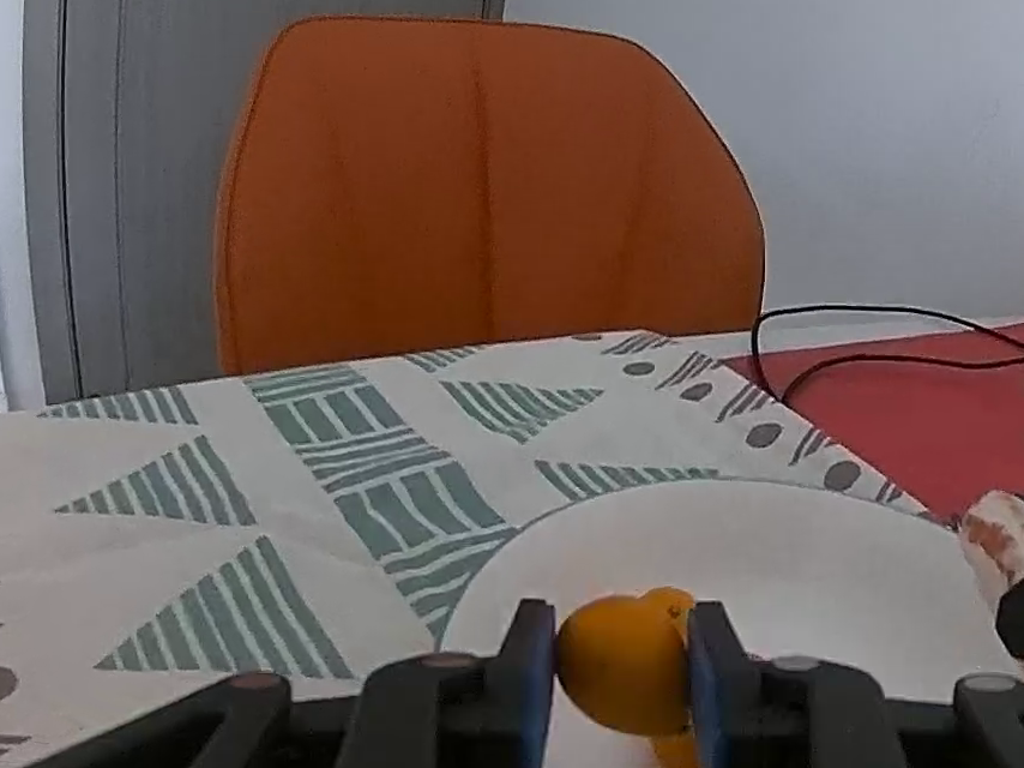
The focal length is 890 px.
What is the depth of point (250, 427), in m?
0.355
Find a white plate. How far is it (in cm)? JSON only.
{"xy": [831, 576], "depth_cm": 29.3}
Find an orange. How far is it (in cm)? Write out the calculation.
Position in the image: (619, 647)
Endpoints: (620, 730), (625, 596)
Apparent size = √((625 − 620)² + (730 − 596)²) = 134 px
Real size ≈ 2.2 cm
Depth = focal length × real size / apparent size = 890 × 2.2 / 134 = 14.6 cm
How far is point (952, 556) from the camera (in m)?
0.290
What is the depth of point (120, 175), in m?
1.294
